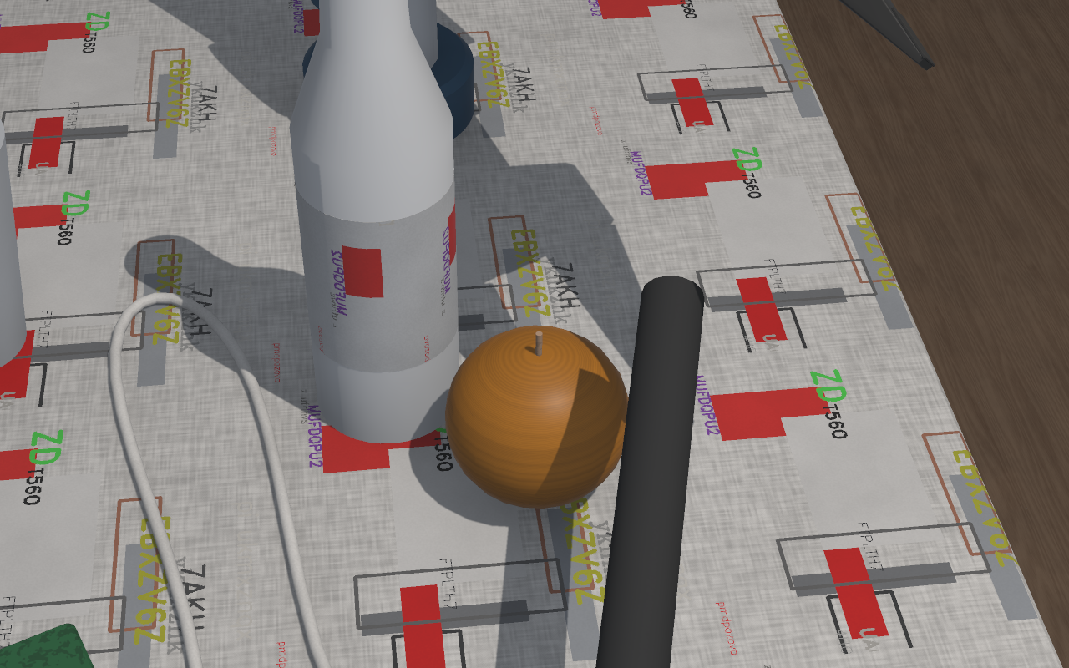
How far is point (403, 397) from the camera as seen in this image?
0.69m

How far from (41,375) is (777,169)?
36.2 centimetres

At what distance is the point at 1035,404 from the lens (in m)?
1.90

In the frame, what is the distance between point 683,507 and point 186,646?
19.8 cm

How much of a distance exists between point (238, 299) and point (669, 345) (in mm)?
267

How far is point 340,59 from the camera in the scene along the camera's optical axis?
0.60 m

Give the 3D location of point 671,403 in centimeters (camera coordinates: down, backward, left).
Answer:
(2.3, -56.3, -4.5)

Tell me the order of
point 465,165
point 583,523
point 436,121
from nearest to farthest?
point 436,121 < point 583,523 < point 465,165

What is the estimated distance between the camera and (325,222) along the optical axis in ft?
2.10

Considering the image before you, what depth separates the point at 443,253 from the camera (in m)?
0.66

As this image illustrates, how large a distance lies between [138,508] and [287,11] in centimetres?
37.0

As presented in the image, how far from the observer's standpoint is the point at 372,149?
24.17 inches

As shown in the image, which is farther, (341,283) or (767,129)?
(767,129)

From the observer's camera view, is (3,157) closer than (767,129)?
Yes

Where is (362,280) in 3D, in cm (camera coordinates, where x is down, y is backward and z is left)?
(-2.0, -65.1, 6.4)

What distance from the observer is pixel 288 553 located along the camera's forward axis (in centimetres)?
65.9

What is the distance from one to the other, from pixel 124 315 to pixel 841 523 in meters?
0.32

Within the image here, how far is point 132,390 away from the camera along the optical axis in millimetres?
731

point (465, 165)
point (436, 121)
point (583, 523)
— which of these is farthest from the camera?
point (465, 165)

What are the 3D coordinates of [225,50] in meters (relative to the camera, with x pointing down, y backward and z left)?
(-0.151, -0.926, 0.165)

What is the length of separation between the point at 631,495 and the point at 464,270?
0.879 feet

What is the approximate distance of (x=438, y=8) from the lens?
959 mm
